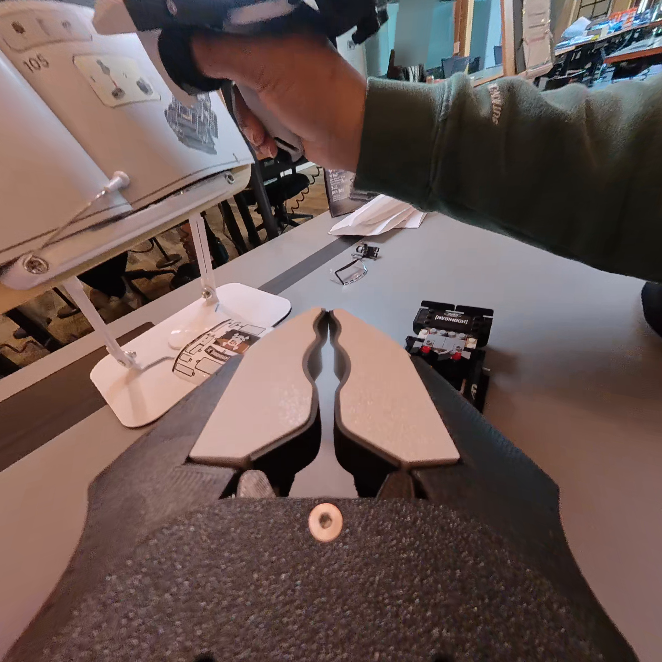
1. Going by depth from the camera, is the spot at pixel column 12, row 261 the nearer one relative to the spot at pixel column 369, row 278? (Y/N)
Y
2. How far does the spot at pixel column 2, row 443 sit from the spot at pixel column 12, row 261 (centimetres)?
It's about 24.2 cm.
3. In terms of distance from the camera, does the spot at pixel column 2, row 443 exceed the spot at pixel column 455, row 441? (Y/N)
Y
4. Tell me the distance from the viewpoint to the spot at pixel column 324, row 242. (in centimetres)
I'd say 52.6 cm.
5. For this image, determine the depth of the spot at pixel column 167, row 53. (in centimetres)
Close to 16.9 cm.
